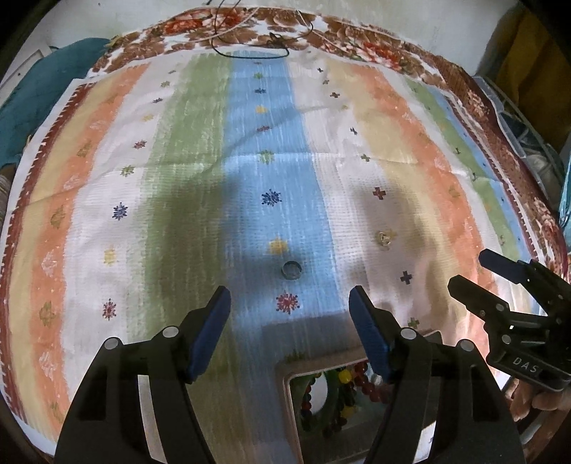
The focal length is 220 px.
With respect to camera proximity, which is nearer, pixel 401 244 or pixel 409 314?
pixel 409 314

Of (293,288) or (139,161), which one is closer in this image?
(293,288)

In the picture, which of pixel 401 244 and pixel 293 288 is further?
pixel 401 244

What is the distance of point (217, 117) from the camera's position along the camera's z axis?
0.937 ft

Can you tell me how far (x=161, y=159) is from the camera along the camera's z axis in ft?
0.79

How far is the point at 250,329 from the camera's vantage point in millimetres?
185

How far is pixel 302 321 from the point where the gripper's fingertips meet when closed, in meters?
0.08

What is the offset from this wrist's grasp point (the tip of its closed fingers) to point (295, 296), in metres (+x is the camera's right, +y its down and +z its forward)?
(0.006, 0.024, 0.076)

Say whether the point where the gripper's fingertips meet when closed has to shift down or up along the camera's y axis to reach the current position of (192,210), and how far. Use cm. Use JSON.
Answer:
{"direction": "up", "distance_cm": 6.3}

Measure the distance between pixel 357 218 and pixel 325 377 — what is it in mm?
179

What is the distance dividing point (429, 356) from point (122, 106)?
1.697 feet

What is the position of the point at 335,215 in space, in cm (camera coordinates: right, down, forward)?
(5.3, -2.4, 24.8)

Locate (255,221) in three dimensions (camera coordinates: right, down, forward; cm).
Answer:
(-3.6, -1.5, 23.2)

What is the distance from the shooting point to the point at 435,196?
0.972 ft

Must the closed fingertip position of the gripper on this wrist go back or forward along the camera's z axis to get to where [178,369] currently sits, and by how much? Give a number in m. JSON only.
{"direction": "back", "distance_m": 0.071}

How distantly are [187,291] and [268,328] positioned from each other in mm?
84

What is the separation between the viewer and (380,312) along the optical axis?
0.296 ft

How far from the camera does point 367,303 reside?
97mm

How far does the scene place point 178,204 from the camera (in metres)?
0.22

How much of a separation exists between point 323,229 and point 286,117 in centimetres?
19.2

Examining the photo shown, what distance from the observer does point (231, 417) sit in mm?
143

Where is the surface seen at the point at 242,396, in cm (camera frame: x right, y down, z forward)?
(-4.2, 14.5, 15.6)

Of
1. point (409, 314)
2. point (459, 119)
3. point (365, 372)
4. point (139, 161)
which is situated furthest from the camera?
point (459, 119)

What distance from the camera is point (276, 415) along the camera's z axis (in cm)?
15.2

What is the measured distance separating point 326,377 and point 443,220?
279 millimetres

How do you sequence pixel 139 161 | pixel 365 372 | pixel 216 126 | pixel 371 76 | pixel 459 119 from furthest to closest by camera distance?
pixel 459 119 > pixel 371 76 > pixel 216 126 > pixel 139 161 > pixel 365 372

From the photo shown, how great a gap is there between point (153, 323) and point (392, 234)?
283 millimetres
